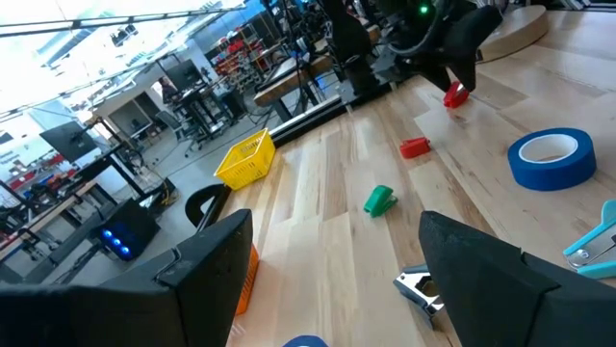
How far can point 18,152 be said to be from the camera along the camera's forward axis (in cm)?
316.2

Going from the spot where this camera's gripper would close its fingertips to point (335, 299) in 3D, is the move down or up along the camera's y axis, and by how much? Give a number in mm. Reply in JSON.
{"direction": "down", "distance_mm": 90}

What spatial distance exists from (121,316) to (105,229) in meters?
3.418

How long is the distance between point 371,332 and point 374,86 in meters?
0.541

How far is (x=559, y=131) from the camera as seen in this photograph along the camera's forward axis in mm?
263

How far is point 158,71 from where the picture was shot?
14.511 feet

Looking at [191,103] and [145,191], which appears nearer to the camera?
[145,191]

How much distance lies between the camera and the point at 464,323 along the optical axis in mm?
82

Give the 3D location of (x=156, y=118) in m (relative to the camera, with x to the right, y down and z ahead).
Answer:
(-2.152, -0.813, 4.343)

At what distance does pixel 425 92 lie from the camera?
53.6 cm

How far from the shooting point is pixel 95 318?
0.039m

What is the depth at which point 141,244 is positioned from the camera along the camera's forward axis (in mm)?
3042

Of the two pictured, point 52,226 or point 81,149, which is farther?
point 81,149

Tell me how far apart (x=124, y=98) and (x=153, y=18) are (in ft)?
4.038

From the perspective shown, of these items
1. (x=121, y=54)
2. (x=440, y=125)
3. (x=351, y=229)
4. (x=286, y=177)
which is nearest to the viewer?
(x=351, y=229)

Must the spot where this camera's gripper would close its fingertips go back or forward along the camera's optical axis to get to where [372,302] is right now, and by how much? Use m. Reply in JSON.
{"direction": "forward", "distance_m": 0.145}

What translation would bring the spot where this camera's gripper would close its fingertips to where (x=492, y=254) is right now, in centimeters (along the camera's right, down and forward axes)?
(3.3, -0.1, -3.7)

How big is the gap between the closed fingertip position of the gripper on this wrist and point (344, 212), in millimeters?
263

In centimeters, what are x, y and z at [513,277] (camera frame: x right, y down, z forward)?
(4.2, 2.1, 6.4)

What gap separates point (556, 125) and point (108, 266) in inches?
140.92

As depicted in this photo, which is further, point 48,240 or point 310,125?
point 48,240

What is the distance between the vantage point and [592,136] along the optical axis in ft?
0.886

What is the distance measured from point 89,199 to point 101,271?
0.771 m

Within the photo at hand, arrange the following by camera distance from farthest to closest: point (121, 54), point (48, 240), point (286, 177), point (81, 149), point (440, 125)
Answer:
point (121, 54) → point (81, 149) → point (48, 240) → point (286, 177) → point (440, 125)

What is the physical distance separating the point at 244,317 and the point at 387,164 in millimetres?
248

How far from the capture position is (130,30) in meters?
4.296

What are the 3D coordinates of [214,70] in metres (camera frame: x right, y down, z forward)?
(-1.332, -1.462, 4.314)
